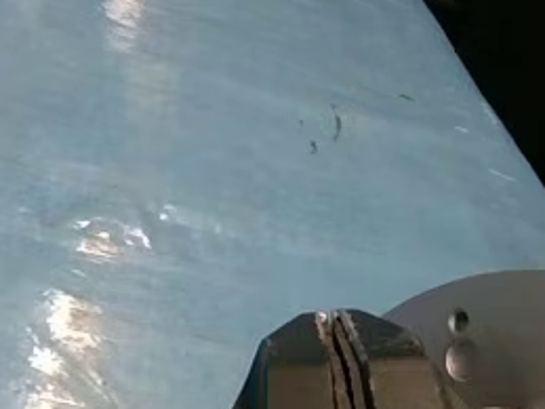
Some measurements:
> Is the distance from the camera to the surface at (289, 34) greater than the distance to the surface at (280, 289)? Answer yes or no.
Yes
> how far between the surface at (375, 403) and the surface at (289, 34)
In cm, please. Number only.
41.3
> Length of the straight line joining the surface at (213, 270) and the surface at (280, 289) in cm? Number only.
2.4
